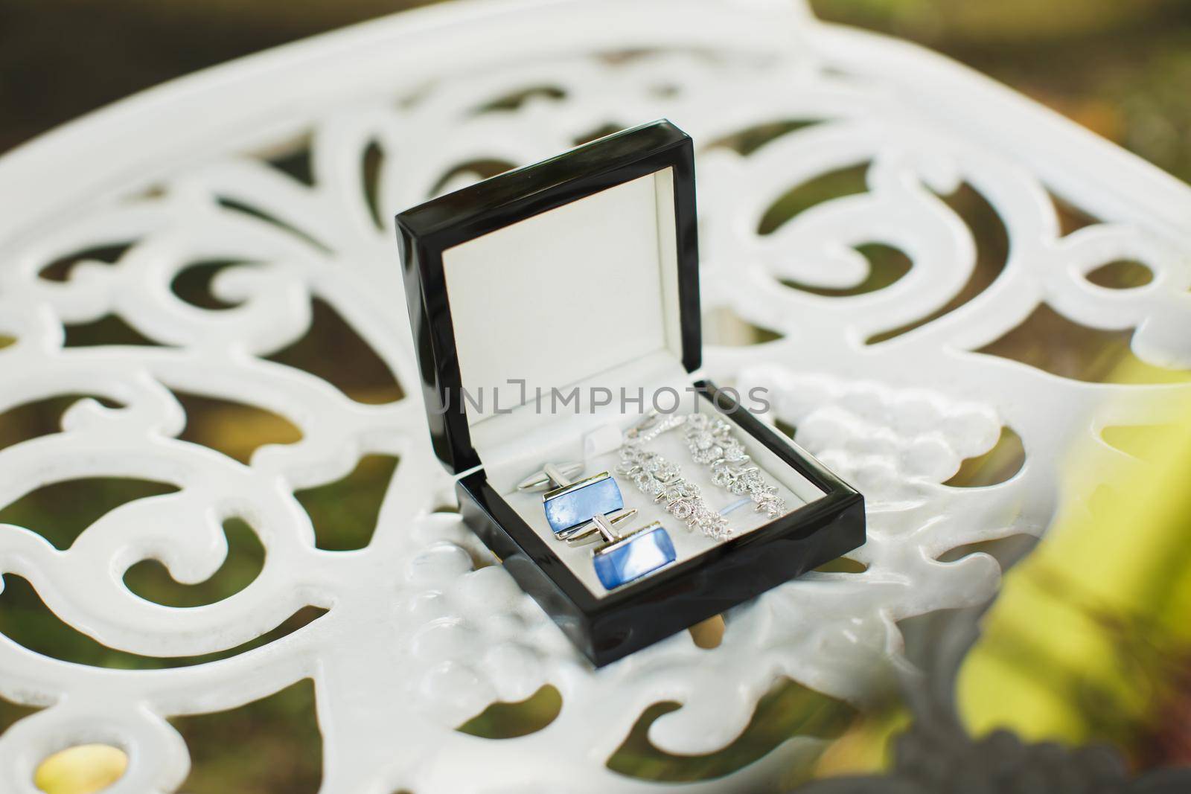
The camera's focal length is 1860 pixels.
> At what distance from the camera does the black jewelry box appear?
About 494 millimetres.
> What's the actual width across the black jewelry box?
About 71 millimetres.
> How far off is the rectangular blue gemstone seen at (634, 557) from whoever took this picture?
About 438 millimetres.
> what length is the rectangular blue gemstone seen at (634, 557)
About 19 millimetres.
> Give the depth of the sparkling diamond earring seen at (671, 490) relative to the camera.
About 471 millimetres.
